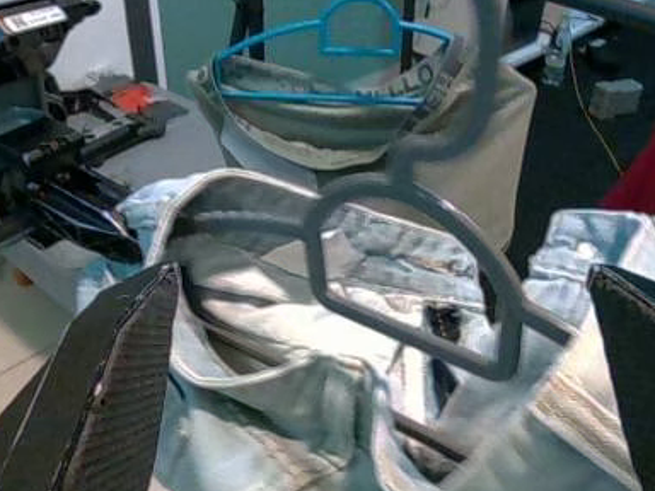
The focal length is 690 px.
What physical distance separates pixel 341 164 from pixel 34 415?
0.629 metres

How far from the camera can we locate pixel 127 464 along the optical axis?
0.276 ft

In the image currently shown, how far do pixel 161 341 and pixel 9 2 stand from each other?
27.3 centimetres

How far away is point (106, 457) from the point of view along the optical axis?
0.078 metres

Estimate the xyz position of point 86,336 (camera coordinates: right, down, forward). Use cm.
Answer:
(-3.0, 1.1, 8.8)

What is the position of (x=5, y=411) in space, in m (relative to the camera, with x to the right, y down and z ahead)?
(-0.036, 0.019, 0.079)

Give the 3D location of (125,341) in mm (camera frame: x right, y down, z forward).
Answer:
(-25, 12, 87)

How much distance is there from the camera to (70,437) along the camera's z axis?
0.074 meters

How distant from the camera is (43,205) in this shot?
0.333 meters

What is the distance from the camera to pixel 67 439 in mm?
74

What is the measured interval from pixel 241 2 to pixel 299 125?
19.2cm

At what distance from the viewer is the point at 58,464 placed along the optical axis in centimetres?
7.1

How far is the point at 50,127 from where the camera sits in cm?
35.3

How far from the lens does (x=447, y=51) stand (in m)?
0.674

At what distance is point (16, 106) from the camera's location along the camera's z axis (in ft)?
1.138
